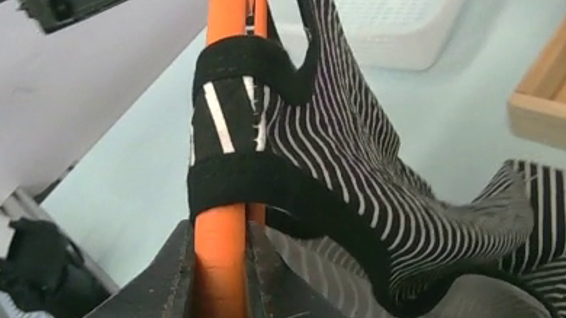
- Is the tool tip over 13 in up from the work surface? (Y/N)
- Y
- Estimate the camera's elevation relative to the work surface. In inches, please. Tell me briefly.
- The camera is at 20.1 in.
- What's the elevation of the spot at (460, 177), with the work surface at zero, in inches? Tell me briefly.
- It's 0.0 in up.
